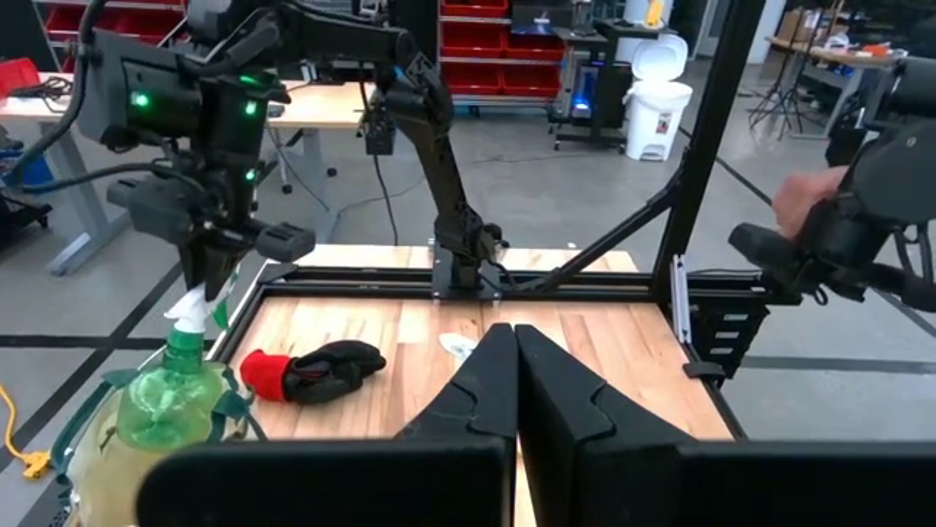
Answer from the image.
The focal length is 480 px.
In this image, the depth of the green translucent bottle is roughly 44.2cm.
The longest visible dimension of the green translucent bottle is 11.4cm.
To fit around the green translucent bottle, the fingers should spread 7.6cm.
